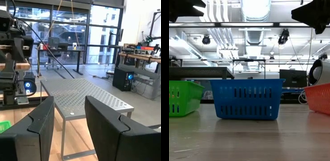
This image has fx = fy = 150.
(1) Along the gripper's pointing direction, how far is the fingertip plane from the rack near column 71, row 93? Report lengths in mm. Roughly is fine. Tell me briefly.
Solution: Roughly 366 mm ahead of the tips.
